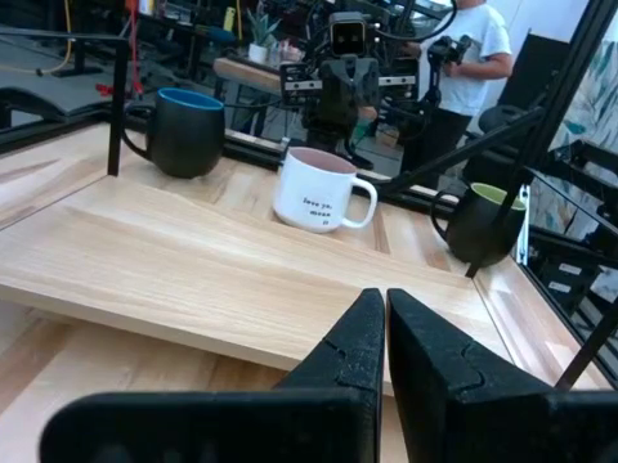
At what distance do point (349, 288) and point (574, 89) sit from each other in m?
0.584

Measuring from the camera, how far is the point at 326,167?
60.0 centimetres

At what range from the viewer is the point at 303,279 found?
366mm

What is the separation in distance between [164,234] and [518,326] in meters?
0.403

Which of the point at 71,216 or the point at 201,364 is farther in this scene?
the point at 71,216

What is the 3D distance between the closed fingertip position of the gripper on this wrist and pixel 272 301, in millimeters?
226

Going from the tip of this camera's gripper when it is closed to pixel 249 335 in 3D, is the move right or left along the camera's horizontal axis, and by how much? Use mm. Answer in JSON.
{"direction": "left", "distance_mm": 60}

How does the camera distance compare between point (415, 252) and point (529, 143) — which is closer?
point (415, 252)

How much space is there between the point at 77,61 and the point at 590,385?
5219 millimetres

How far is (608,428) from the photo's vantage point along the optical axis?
33 millimetres

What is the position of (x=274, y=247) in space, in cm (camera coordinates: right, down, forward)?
(-3.2, 1.6, 40.5)

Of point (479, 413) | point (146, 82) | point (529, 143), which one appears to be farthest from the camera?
point (146, 82)

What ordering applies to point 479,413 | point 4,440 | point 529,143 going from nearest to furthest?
point 479,413 < point 4,440 < point 529,143

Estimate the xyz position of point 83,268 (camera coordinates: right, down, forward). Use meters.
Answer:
(-0.155, 0.025, 0.302)

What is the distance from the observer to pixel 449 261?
1.921ft

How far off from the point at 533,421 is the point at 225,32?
4490 millimetres

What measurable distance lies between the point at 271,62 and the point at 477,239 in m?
1.875

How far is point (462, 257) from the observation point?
595 millimetres

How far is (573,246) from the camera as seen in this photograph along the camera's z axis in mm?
765

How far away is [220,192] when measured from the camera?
599 millimetres

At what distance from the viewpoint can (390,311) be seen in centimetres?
9.0

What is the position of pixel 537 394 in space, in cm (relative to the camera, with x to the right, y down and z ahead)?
(2.1, 1.5, 3.7)

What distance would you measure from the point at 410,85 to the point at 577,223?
9.532ft

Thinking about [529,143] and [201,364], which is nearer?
[201,364]

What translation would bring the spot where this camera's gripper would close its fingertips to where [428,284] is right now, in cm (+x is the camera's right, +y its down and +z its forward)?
(10.3, 3.5, 31.1)

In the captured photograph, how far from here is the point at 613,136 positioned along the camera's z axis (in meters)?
2.764

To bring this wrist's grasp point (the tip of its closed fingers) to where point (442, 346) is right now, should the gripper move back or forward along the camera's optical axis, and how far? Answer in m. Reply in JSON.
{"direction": "back", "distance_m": 0.038}
